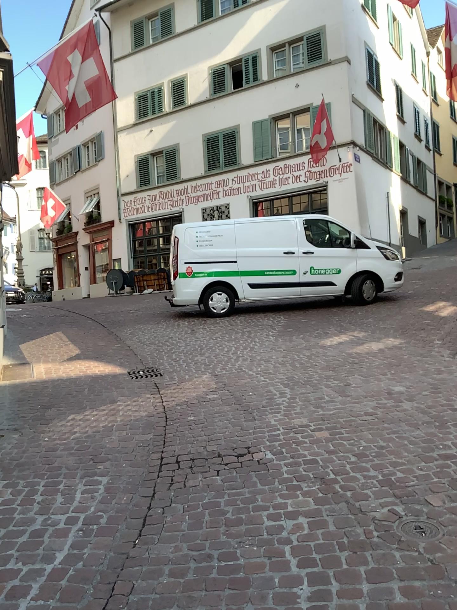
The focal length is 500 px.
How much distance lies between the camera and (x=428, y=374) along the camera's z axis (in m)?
4.64

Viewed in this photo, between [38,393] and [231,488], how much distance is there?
262 cm

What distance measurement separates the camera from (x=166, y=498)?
2.76 m

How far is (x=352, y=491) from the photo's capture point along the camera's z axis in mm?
2646

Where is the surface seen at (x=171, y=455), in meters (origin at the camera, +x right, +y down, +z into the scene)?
(-0.38, 1.00, 3.33)

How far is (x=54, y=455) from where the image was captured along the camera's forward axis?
339 cm

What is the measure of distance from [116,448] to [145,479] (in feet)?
1.81

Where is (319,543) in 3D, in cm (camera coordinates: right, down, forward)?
(39, 105, 222)

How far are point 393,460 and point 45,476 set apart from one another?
2096 millimetres

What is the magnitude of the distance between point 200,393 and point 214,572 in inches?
103

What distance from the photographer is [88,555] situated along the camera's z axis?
2291mm

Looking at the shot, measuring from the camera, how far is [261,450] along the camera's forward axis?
10.8ft

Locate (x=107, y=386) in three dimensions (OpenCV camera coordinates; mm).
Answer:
(-1204, 814, 4965)

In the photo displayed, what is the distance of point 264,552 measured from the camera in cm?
219

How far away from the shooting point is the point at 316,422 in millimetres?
3713

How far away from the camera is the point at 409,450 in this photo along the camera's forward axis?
308 cm

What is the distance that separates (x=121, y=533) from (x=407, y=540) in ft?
4.33
